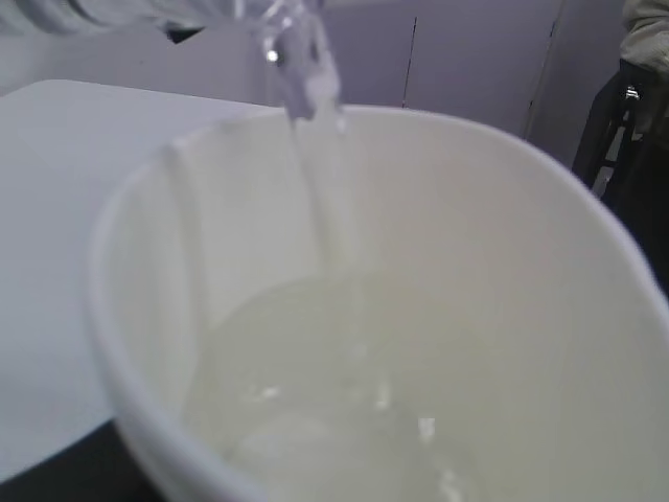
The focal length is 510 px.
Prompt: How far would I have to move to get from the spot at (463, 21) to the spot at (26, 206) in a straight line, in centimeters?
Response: 119.0 centimeters

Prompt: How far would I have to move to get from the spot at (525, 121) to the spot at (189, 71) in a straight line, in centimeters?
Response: 94.9 centimeters

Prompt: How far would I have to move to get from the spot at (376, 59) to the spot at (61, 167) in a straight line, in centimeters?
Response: 106.9 centimeters

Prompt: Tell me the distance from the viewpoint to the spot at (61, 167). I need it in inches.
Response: 17.6 inches

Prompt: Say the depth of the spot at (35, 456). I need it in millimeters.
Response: 225 millimeters

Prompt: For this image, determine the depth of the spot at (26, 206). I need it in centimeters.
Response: 39.1 centimeters

